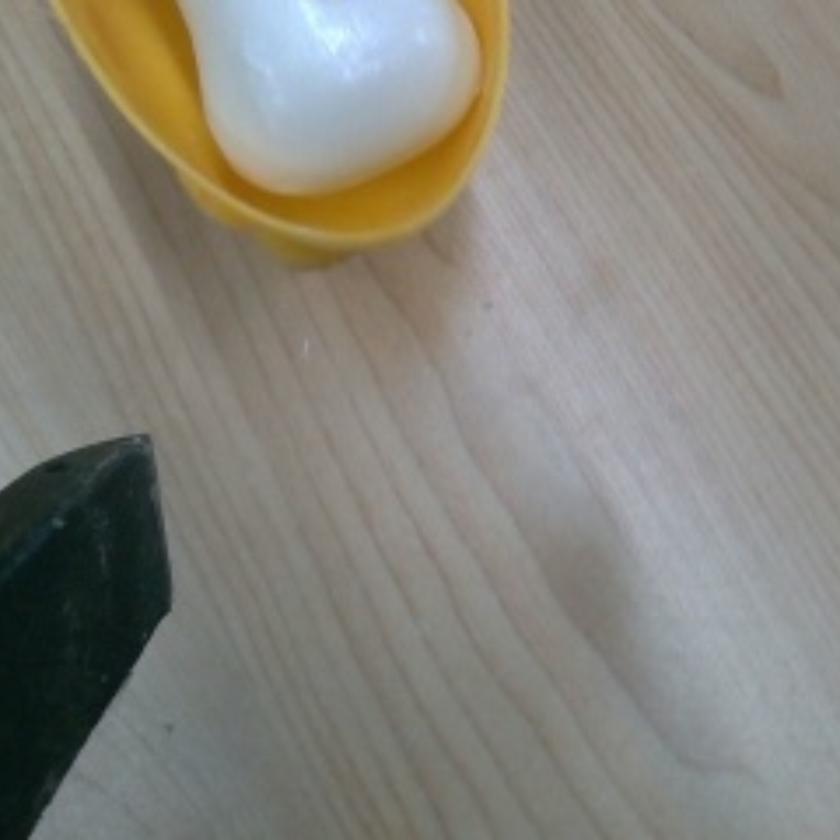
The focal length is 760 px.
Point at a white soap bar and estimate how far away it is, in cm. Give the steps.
Location: (337, 78)
Edge pixels: (204, 98), (470, 98)
Apparent size = 470 - 204 = 266 px
Physical size ~ 4.6 cm
Distance = focal length * physical size / apparent size = 760 * 4.6 / 266 = 13.1 cm
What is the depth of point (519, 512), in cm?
17.3
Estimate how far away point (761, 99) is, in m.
0.190
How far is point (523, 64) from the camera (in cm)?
18.9
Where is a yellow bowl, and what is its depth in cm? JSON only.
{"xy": [131, 40], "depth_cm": 14.2}
